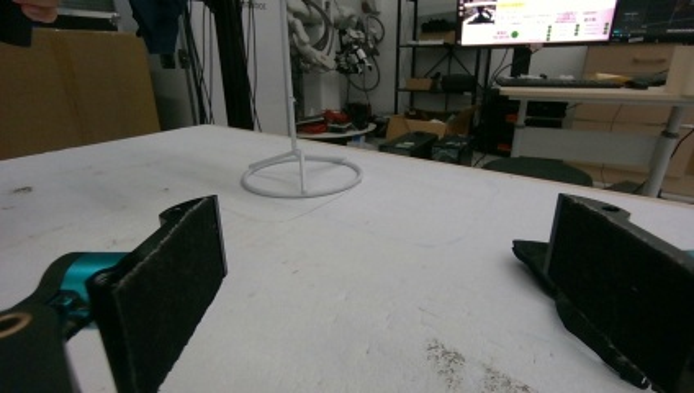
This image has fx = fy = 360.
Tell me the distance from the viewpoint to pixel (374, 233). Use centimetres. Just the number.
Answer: 28.4
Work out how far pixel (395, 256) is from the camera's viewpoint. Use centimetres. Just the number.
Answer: 25.3
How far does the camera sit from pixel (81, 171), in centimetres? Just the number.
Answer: 44.8
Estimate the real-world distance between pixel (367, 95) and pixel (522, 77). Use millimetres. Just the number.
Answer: 2052
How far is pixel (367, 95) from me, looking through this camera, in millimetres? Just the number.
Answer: 3468
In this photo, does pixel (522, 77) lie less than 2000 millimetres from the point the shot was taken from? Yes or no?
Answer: Yes.
